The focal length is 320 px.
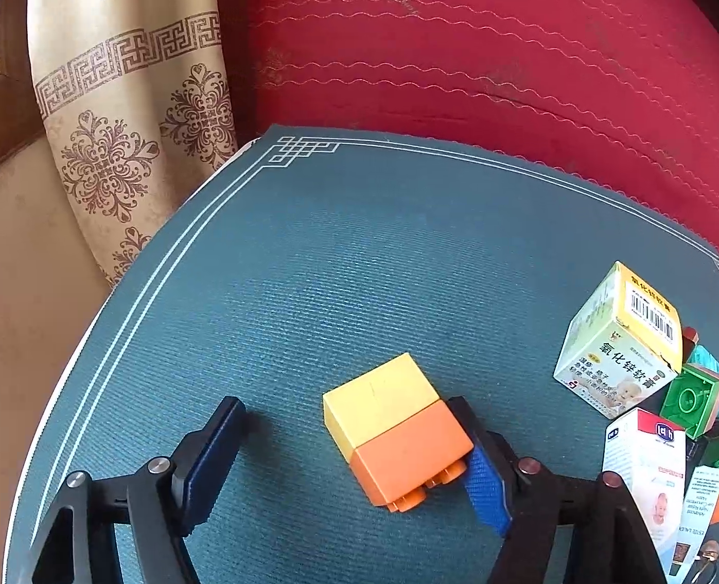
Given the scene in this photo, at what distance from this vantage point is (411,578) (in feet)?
0.24

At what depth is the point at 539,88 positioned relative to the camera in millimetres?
303

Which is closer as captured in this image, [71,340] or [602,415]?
[602,415]

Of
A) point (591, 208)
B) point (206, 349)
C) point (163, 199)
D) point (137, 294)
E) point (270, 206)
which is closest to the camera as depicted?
point (206, 349)

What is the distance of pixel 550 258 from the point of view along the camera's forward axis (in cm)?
19.4

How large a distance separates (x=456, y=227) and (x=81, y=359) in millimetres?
258

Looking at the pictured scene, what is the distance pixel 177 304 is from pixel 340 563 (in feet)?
0.50

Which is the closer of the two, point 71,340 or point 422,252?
point 422,252

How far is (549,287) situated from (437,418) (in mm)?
136

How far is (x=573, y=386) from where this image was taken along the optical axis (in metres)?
0.12

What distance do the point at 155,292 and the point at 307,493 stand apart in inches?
5.72

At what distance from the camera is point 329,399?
0.292 feet

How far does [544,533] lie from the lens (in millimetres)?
44

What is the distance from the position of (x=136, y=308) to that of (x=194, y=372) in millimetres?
69

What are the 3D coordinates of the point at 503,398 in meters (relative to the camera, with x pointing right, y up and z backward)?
(0.064, -0.046, -0.125)

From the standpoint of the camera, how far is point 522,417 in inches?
4.66

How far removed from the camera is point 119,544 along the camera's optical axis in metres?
0.07

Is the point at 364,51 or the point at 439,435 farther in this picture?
the point at 364,51

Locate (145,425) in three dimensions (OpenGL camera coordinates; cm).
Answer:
(-9.7, -5.9, -11.0)

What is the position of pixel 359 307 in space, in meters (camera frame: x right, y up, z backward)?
(0.000, -0.008, -0.158)

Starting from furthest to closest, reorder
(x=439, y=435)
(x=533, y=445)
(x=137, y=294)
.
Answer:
(x=137, y=294)
(x=533, y=445)
(x=439, y=435)

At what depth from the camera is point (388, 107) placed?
0.36 meters
